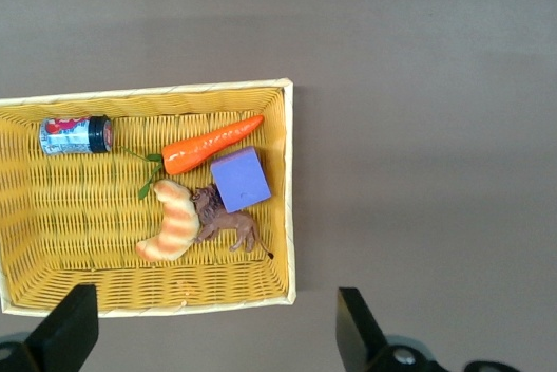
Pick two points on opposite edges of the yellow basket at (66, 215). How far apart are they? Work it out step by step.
Physical size ≈ 29.0 cm
Edge pixels: (129, 91), (145, 314)
Size in pixels = √((145 - 129)² + (314 - 91)²) = 224 px
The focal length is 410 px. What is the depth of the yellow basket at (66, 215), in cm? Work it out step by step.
Depth = focal length × physical size / size in pixels = 410 × 29.0 / 224 = 53.1 cm
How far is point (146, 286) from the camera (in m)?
0.56
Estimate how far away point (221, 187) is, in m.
0.51
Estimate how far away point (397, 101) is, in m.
0.56
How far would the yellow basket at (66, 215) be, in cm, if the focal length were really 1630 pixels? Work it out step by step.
Depth = focal length × physical size / size in pixels = 1630 × 29.0 / 224 = 211.0 cm
